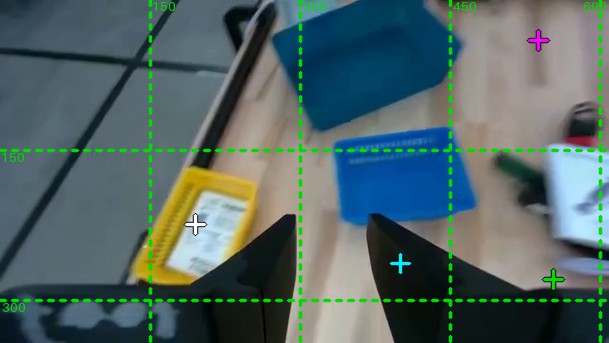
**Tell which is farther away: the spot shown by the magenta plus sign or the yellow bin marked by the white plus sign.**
The spot shown by the magenta plus sign.

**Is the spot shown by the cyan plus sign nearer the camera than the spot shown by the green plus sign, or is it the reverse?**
The spot shown by the cyan plus sign.

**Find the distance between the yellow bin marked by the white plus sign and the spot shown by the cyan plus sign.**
0.376 m.

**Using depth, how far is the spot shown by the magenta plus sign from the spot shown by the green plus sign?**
0.393 m.

